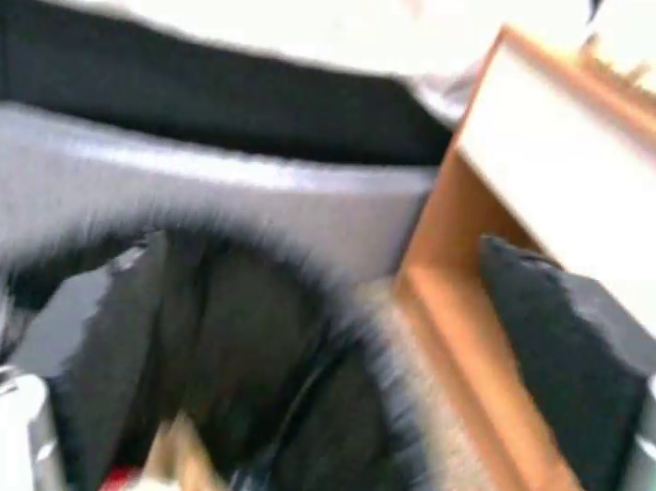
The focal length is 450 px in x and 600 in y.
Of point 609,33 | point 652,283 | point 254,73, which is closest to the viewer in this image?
point 652,283

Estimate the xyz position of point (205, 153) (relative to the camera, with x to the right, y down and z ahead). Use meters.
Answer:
(-0.187, -0.104, 0.665)

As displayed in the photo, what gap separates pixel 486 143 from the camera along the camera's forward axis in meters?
0.74

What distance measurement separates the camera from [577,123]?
614 millimetres

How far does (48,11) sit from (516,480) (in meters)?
0.80

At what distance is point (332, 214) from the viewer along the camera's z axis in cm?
78.2

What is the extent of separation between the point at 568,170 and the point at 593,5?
471 mm

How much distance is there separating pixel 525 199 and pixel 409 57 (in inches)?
9.01

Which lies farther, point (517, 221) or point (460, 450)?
point (517, 221)

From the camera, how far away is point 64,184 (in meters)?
0.60

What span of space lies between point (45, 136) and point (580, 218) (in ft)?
2.33

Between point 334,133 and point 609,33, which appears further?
point 609,33

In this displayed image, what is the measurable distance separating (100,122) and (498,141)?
59.4 centimetres

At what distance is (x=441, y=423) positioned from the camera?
0.76 meters

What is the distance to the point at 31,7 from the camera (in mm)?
511

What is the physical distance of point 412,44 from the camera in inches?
25.17

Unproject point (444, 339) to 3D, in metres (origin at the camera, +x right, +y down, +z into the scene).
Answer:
(0.204, 0.127, 0.820)

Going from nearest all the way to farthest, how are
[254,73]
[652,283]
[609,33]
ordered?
1. [652,283]
2. [254,73]
3. [609,33]

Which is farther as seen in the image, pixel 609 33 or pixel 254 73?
pixel 609 33

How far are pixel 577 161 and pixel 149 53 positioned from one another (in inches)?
22.51

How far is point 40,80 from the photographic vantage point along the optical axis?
55.7 cm

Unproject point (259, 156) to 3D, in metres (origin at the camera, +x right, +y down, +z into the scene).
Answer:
(-0.112, -0.107, 0.712)

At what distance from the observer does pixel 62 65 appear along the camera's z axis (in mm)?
556
